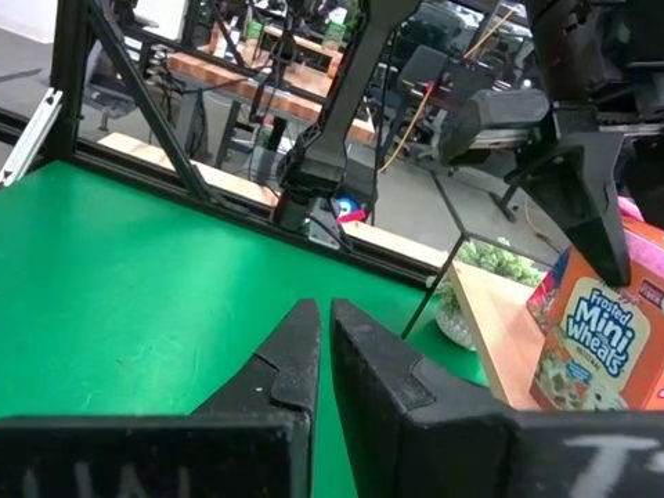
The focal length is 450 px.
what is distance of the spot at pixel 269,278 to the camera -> The camera is 0.590 metres from the spot at pixel 269,278.
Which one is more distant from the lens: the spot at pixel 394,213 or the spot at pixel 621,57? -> The spot at pixel 394,213 is the more distant one.
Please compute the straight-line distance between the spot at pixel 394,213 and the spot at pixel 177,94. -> They're about 2.076 metres apart.
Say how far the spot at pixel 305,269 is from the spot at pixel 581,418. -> It comes to 0.610 metres.
